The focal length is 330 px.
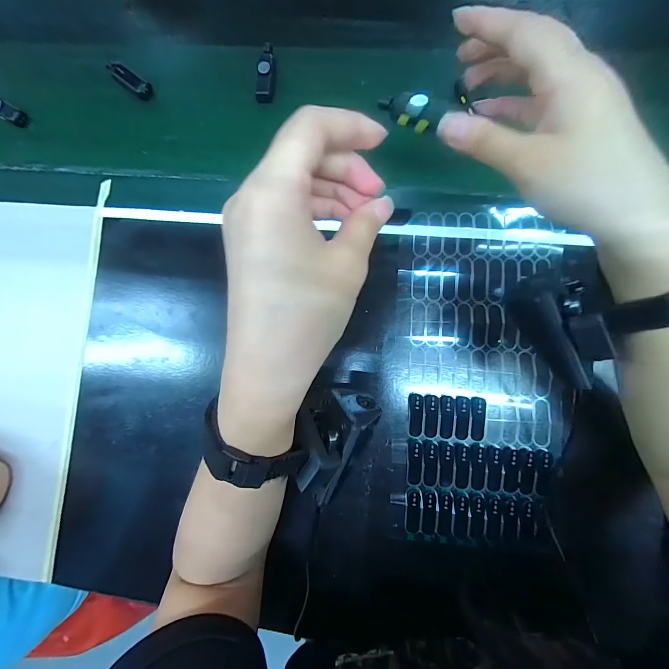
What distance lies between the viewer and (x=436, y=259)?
0.295m

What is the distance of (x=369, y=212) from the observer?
0.150 metres

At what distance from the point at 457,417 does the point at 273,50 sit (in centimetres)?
41.0

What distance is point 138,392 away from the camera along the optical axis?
1.032 feet

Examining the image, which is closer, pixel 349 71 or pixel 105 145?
pixel 349 71

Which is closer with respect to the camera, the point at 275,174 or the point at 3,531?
the point at 275,174

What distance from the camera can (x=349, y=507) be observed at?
11.14 inches

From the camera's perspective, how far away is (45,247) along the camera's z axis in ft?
1.505

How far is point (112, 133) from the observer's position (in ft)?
1.300

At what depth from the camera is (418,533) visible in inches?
10.94

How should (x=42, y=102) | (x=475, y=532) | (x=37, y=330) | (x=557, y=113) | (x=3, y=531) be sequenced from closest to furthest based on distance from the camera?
(x=557, y=113) < (x=475, y=532) < (x=3, y=531) < (x=42, y=102) < (x=37, y=330)

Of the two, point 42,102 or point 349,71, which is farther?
point 42,102

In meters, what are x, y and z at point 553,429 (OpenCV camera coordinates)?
(0.185, 0.080, 0.275)

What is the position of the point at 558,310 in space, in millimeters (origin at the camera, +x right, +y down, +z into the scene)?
(121, -13, 175)

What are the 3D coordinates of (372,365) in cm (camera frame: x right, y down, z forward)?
(3.4, 2.8, 29.2)

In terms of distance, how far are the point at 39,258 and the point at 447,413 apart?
565mm

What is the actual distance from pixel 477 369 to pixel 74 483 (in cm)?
40.6

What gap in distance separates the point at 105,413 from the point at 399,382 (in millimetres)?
284

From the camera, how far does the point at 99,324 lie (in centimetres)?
32.2

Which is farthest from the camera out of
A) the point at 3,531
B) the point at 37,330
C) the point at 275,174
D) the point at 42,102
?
the point at 37,330

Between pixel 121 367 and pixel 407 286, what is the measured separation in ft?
0.939

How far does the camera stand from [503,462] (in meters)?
0.274

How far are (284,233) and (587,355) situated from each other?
178 mm
